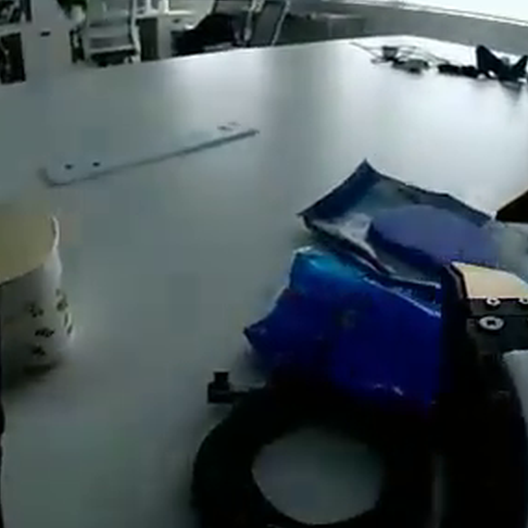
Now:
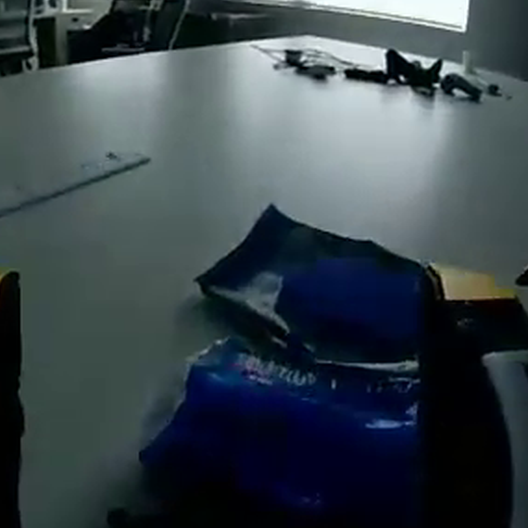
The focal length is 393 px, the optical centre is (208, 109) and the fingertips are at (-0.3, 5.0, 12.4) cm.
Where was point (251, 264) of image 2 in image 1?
[344, 205]
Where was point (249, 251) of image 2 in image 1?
[343, 195]
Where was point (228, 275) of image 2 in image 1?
[326, 212]
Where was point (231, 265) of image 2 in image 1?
[328, 205]
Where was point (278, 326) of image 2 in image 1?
[366, 251]
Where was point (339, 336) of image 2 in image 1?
[416, 262]
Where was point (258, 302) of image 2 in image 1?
[350, 233]
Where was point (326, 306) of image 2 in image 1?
[406, 239]
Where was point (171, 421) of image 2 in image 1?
[275, 304]
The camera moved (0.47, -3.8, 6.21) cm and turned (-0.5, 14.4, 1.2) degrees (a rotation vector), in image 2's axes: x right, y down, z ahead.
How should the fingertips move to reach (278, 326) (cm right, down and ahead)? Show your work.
Same point in image 1: (366, 251)
Lens distortion: too large to triangulate
Depth ≈ 22.4 cm
Right of the camera ≈ 4.6 cm
Down from the camera ≈ 14.1 cm
Offset = (right, down, depth) − fingertips = (4.6, 14.1, 22.4) − (-0.3, 5.0, 12.4) = (4.9, 9.1, 10.0) cm
Between the fingers? no
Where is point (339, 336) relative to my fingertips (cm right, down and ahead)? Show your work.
Same point in image 1: (416, 262)
Lens distortion: too large to triangulate
Depth ≈ 21.3 cm
Right of the camera ≈ 8.5 cm
Down from the camera ≈ 14.6 cm
Offset = (right, down, depth) − fingertips = (8.5, 14.6, 21.3) − (-0.3, 5.0, 12.4) = (8.8, 9.6, 8.9) cm
Between the fingers? no
